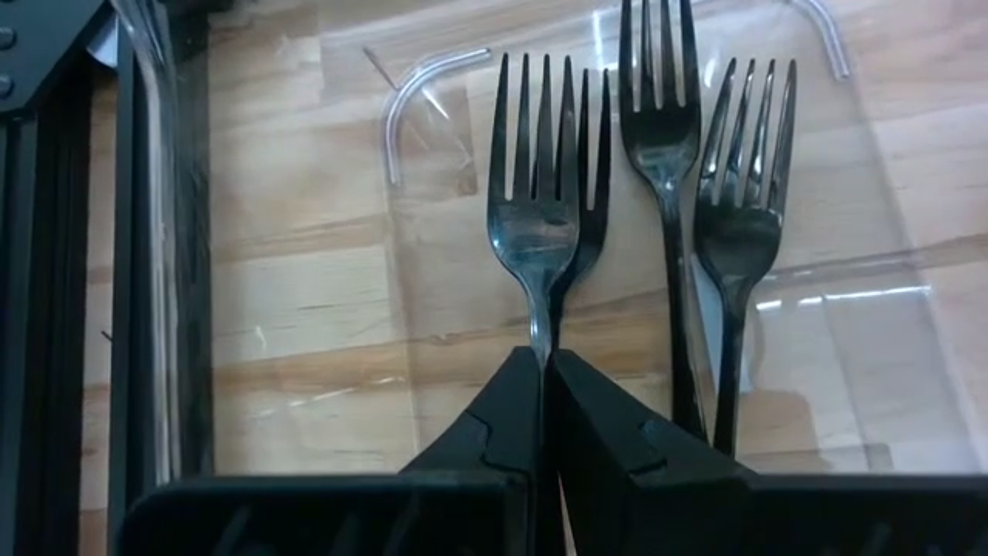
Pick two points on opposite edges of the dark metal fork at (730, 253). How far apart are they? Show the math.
Actual size ≈ 2.0 cm
Edge pixels: (697, 249), (773, 259)
Apparent size = √((773 - 697)² + (259 - 249)²) = 77 px
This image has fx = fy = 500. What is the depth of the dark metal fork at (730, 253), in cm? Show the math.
Depth = focal length × actual size / apparent size = 500 × 2.0 / 77 = 13.0 cm
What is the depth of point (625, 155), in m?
0.154
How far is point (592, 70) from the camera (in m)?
0.161
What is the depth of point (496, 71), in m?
0.168
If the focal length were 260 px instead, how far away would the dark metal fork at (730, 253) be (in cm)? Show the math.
Depth = focal length × actual size / apparent size = 260 × 2.0 / 77 = 6.8 cm
